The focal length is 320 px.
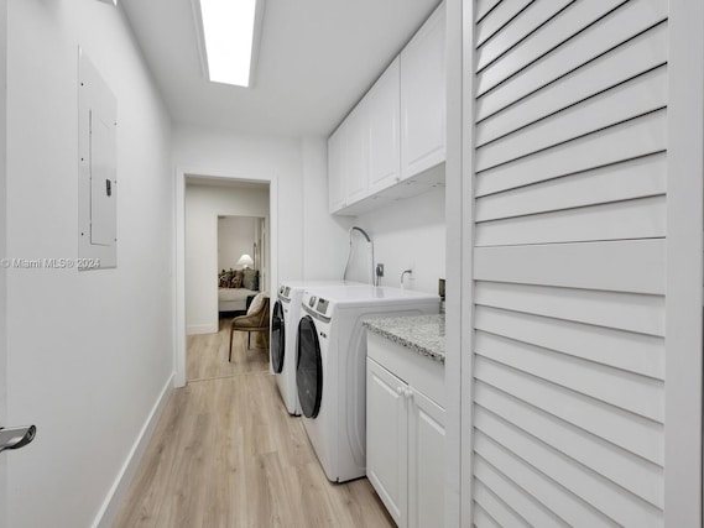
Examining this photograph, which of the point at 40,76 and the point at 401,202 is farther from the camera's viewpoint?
the point at 401,202

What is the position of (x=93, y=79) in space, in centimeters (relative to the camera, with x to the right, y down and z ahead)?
(-103, -73, 121)

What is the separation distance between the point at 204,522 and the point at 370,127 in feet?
7.99

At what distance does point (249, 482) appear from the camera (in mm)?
1664

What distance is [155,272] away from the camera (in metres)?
2.18

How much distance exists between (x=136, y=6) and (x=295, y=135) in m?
1.69

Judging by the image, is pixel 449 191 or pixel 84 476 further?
pixel 84 476

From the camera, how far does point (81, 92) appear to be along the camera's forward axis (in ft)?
3.65

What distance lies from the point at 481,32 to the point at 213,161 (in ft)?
9.15

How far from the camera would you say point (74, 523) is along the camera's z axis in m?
1.06

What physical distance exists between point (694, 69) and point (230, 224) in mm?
7414

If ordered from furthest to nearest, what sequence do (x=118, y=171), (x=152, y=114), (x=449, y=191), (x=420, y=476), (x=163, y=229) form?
(x=163, y=229)
(x=152, y=114)
(x=118, y=171)
(x=420, y=476)
(x=449, y=191)

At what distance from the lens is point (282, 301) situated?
8.28 feet

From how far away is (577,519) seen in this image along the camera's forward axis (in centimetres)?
53

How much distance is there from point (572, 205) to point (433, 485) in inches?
39.9

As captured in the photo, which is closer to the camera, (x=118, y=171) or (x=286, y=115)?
(x=118, y=171)

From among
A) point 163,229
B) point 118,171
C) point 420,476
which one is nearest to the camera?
point 420,476

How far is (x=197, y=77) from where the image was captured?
214 cm

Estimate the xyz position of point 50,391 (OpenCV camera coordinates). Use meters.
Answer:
(-0.92, 0.39, 0.93)

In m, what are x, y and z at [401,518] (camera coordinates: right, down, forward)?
(0.19, 1.02, 1.28)

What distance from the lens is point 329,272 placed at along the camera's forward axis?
3284mm

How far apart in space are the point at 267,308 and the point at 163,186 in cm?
169

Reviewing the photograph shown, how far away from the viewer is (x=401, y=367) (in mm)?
1272
